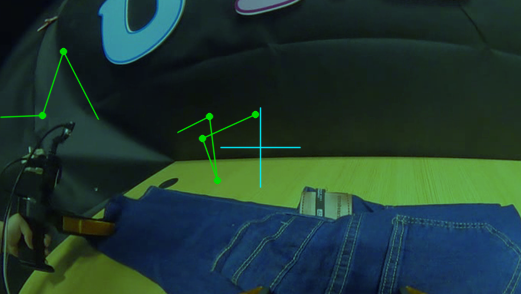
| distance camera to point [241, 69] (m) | 0.440 |
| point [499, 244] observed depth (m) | 0.113 |
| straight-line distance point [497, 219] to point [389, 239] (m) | 0.131 |
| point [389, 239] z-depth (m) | 0.173 |
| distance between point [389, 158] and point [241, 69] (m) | 0.345 |
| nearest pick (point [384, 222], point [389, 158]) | point [384, 222] |
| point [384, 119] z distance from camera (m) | 0.372 |
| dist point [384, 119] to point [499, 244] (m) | 0.300 |
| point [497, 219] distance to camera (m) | 0.143 |
